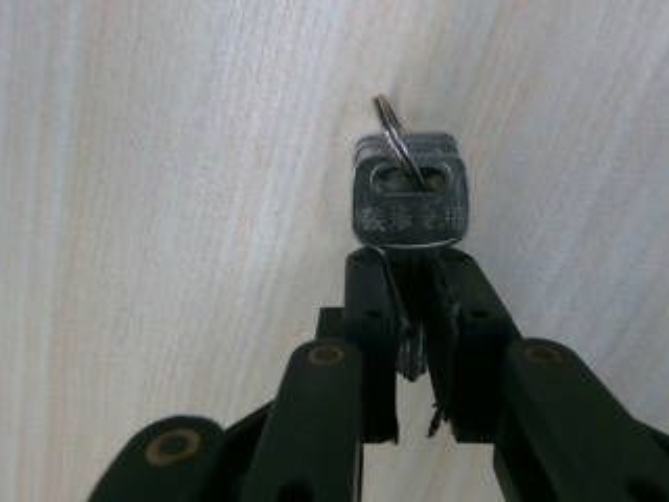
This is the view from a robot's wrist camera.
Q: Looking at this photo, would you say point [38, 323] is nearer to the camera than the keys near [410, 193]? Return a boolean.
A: false
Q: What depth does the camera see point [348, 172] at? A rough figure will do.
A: approx. 10 cm
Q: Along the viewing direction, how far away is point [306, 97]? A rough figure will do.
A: approx. 10 cm
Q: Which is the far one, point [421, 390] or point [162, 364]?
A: point [162, 364]
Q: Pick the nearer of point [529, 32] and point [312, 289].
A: point [529, 32]
